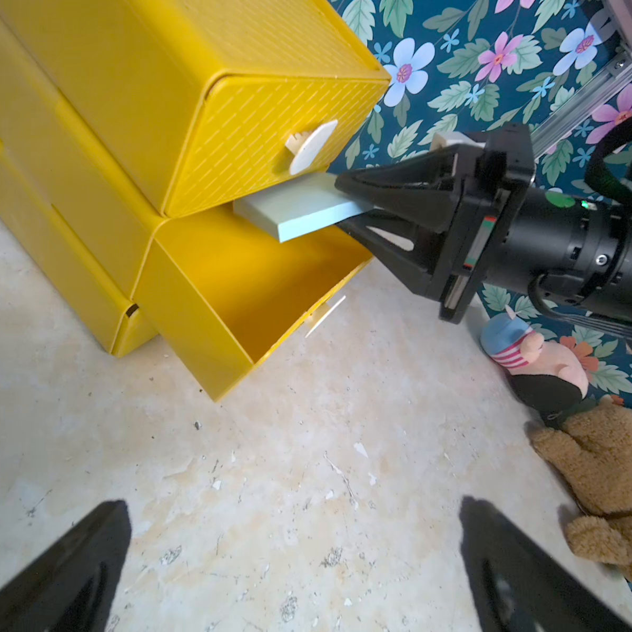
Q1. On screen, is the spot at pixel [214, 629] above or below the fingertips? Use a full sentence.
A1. In the 2D image, the spot at pixel [214, 629] is below the fingertips.

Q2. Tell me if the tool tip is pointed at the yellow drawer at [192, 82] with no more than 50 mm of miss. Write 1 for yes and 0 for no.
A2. 0

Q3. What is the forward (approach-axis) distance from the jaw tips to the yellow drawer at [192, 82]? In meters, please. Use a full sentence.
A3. Along the gripper's pointing direction, the yellow drawer at [192, 82] lies ahead of the fingertips by 0.087 m.

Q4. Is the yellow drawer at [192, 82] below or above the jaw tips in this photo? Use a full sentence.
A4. The yellow drawer at [192, 82] appears above the jaw tips in the photo.

